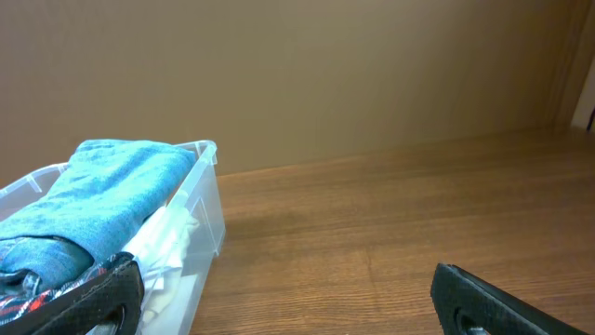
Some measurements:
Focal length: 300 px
Q: If I'm looking through this camera, how far away is the plaid cloth at pixel (x=17, y=305)?
A: 21.6 centimetres
Q: The blue cloth at pixel (x=123, y=176) sits on which side of the fingers, left or right?
A: Left
Q: Which way is the plaid cloth at pixel (x=17, y=305) from the gripper, left or right?
A: Left
